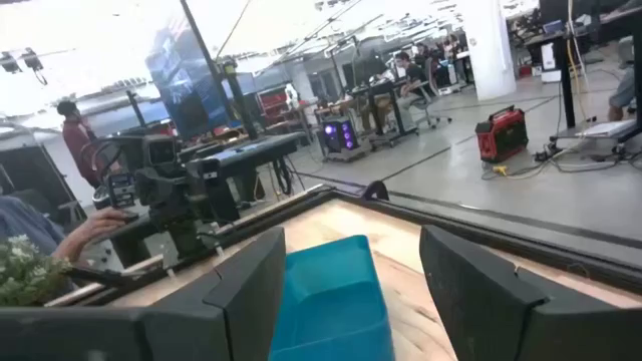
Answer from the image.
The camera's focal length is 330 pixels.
Determine whether the spot at pixel (x=186, y=36) or the spot at pixel (x=416, y=183) is closer to the camera.
The spot at pixel (x=186, y=36).

The spot at pixel (x=511, y=33) is how far from the camera?
15.6 feet.

How far off is the spot at pixel (x=416, y=82) from whoever took this picture?
17.0 feet.

Range to the spot at pixel (x=603, y=31)?
9.2 feet.

